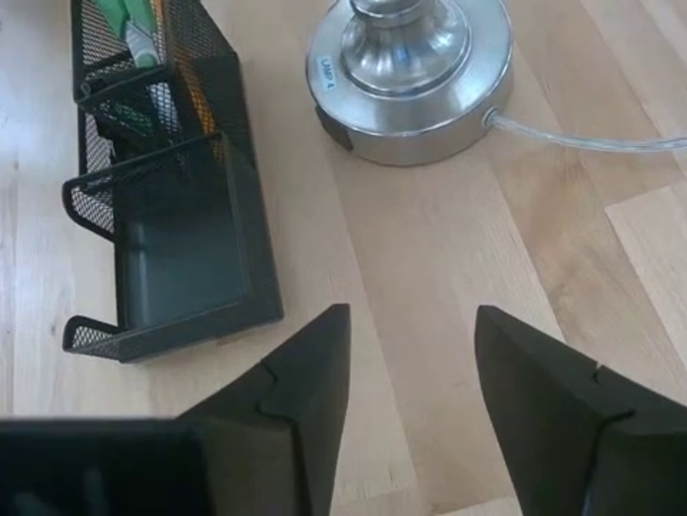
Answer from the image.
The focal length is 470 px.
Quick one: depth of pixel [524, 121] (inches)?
11 in.
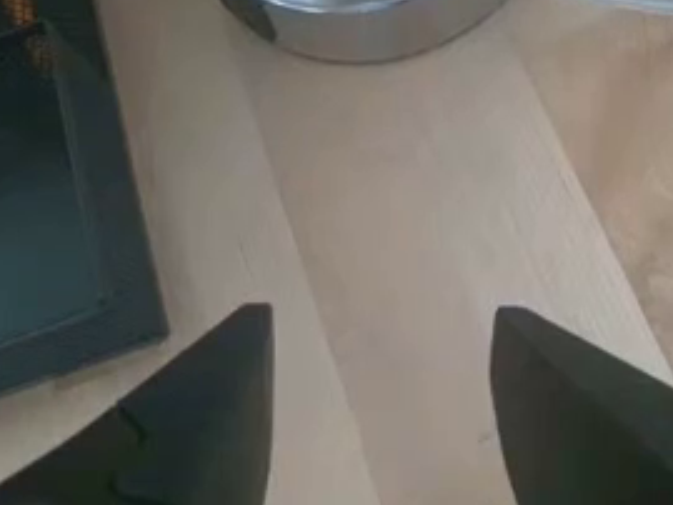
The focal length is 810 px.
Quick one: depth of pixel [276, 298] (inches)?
11 in.
